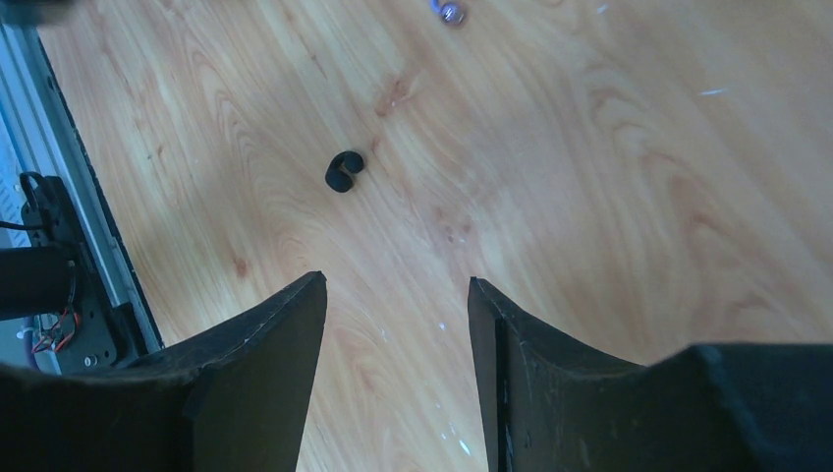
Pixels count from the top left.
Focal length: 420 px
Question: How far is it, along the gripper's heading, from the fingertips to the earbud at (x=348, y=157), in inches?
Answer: 4.7in along the approach axis.

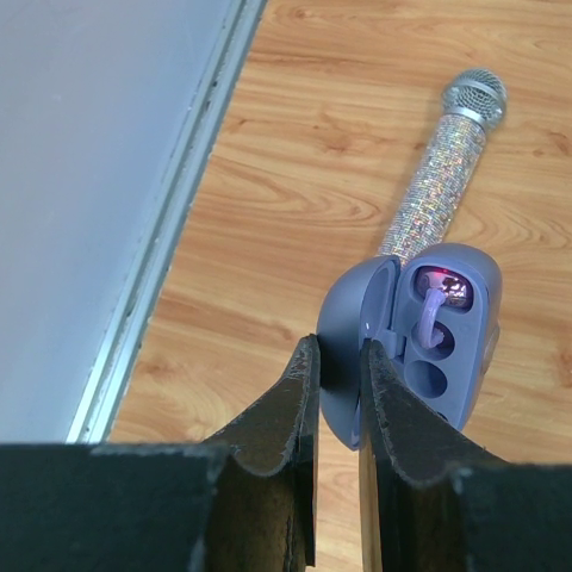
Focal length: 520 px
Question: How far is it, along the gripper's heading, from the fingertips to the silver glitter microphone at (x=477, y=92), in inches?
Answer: 11.0in along the approach axis.

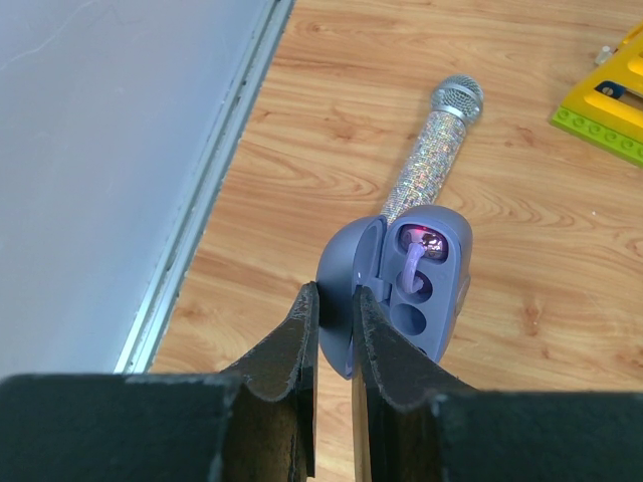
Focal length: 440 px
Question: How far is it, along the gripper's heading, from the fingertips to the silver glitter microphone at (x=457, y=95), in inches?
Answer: 11.1in along the approach axis.

